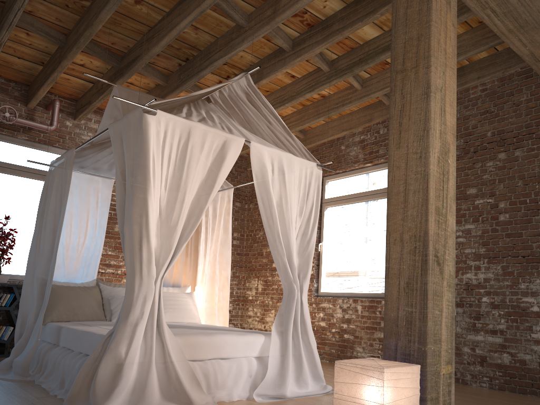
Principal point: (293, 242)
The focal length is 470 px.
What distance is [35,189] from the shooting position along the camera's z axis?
6.02m

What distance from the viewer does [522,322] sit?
458cm

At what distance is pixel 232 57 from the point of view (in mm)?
4769

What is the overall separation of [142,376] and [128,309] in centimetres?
45

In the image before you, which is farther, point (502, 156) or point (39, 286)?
point (502, 156)

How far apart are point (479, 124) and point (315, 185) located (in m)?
2.20

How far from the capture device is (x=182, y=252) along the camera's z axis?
232 inches

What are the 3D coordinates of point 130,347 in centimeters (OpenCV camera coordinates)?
(-105, 68, 302)

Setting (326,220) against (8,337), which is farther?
(326,220)

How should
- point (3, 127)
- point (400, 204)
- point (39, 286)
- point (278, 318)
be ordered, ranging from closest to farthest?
point (400, 204), point (278, 318), point (39, 286), point (3, 127)

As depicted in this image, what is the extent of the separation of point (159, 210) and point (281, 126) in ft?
4.80

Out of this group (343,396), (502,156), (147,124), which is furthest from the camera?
(502,156)

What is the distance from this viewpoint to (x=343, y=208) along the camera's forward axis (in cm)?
666

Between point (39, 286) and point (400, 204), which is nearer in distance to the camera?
point (400, 204)

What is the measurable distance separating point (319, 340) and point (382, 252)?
1.56m

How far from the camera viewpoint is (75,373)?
345 centimetres

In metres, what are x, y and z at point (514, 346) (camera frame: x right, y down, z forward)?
(2.20, 1.03, 4.61)

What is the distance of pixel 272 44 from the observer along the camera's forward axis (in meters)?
4.99

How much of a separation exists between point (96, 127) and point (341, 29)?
3.87 m

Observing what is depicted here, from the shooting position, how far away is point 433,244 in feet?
8.23

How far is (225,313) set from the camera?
543cm

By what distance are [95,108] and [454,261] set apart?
5.11m

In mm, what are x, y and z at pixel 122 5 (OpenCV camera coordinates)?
(-1630, -2247, 4405)
